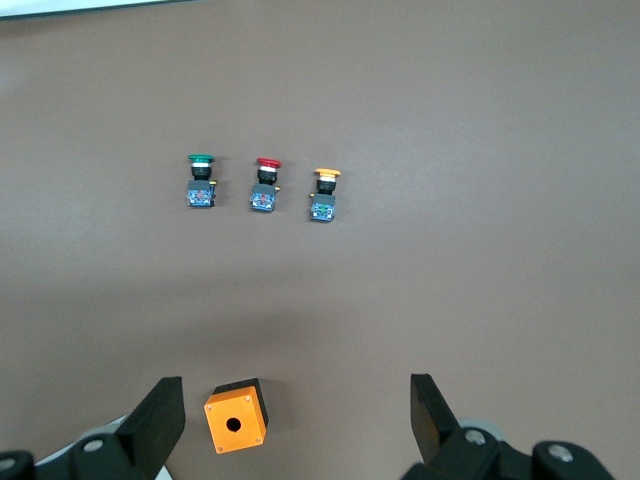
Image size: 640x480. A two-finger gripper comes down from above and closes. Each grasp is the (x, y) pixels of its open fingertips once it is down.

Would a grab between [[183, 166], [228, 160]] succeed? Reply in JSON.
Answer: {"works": true}

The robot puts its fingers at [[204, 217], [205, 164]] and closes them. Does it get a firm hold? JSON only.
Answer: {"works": false, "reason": "finger_hits_object"}

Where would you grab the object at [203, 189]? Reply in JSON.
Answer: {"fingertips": [[187, 180], [224, 182]]}

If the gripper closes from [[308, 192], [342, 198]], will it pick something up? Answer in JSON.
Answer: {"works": true}

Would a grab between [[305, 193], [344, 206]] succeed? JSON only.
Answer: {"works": true}

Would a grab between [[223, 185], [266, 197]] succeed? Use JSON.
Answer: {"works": false, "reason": "finger_hits_object"}

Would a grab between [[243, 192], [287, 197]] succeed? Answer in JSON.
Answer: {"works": true}

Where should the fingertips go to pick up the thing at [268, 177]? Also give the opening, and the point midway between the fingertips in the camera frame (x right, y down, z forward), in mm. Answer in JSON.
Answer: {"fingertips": [[249, 182], [284, 188]], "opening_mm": 55, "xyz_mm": [-85, -86, 597]}

